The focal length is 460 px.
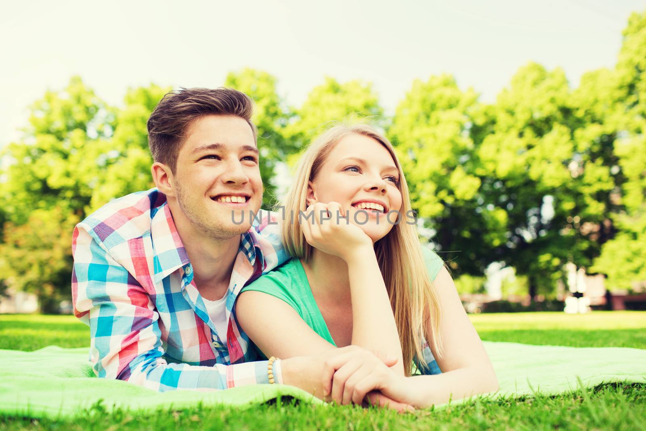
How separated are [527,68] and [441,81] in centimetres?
511

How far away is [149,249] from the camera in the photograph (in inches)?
112

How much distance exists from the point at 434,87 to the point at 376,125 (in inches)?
853

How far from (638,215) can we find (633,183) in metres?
1.99

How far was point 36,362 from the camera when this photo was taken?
11.7 ft

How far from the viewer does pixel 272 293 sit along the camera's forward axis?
2.81m

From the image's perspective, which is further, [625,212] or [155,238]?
[625,212]

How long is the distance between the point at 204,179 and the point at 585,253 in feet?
87.9

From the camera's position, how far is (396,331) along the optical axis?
248 centimetres

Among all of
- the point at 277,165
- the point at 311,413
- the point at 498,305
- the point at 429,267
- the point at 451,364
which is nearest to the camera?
the point at 311,413

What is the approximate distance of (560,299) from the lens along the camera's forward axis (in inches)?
1129

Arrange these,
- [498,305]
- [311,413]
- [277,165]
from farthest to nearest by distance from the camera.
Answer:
[498,305]
[277,165]
[311,413]

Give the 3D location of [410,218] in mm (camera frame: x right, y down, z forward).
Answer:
(614, 20, 3273)

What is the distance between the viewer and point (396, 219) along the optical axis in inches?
126

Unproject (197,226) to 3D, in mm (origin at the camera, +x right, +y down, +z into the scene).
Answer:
(-796, 67, 2947)

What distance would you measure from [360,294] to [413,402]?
0.64 meters

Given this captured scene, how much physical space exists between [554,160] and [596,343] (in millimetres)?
18631

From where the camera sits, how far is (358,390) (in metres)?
2.03

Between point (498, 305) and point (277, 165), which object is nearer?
point (277, 165)

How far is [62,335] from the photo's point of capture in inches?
340

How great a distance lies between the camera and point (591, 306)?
28031mm

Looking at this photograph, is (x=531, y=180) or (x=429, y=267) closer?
(x=429, y=267)

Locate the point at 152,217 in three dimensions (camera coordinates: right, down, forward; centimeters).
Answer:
(-117, 1, 318)
